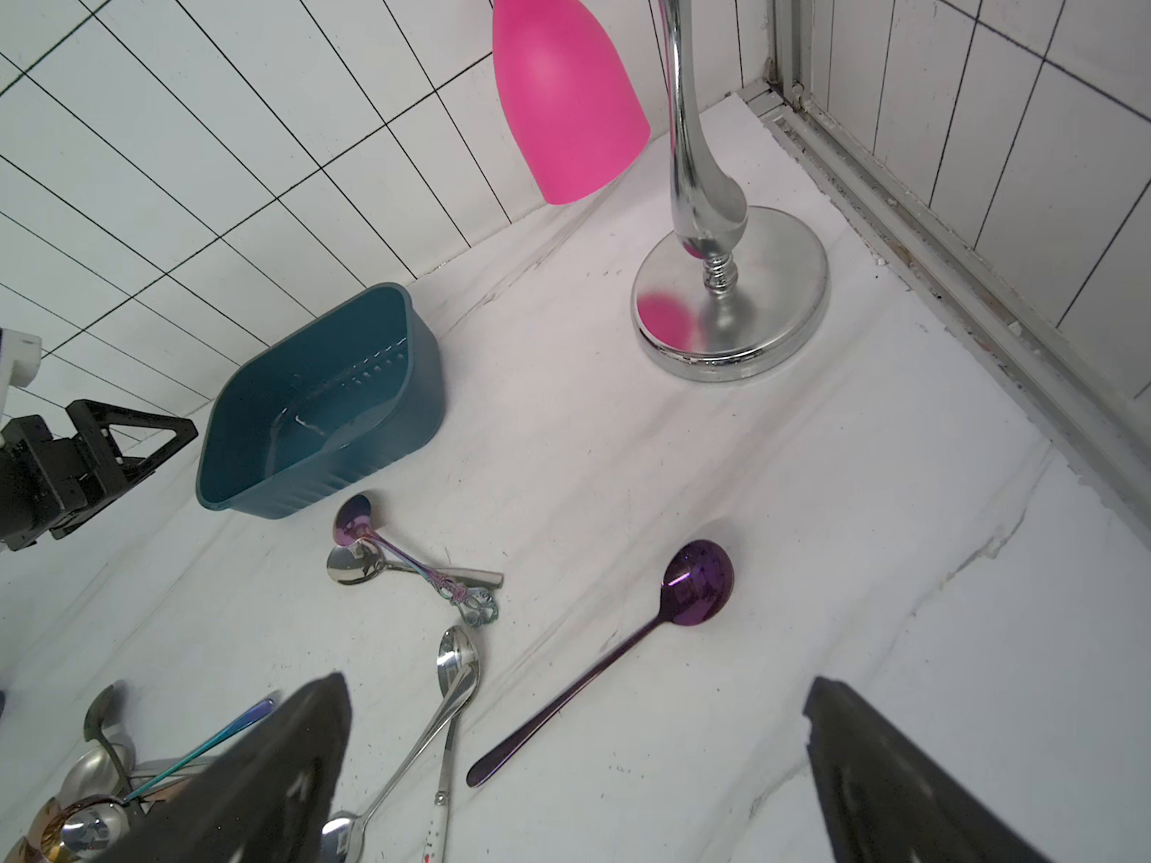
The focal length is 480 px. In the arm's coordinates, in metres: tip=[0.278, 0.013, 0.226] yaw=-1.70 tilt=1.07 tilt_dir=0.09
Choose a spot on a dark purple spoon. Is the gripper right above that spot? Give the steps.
Dark purple spoon: pixel (697, 582)
Where the gripper would land: (722, 739)
Gap right in the picture ≈ 0.000 m
Gap up in the picture ≈ 0.072 m
Picture right, in the arm's axes = (cos(yaw), sin(yaw)) = (cos(-1.70), sin(-1.70)) = (-0.129, -0.992)
Picture up, in the arm's axes = (-sin(yaw), cos(yaw)) = (0.992, -0.129)
Move = gap right × picture right + gap up × picture up = 0.000 × (-0.129, -0.992) + 0.072 × (0.992, -0.129) = (0.071, -0.009) m
New position = tip + move = (0.278, 0.013) + (0.071, -0.009) = (0.349, 0.004) m
Length of the move = √(0.071² + (-0.009)²) = 0.072 m
Lined up (within 0.02 m)? 0.072 ≥ 0.02, so no
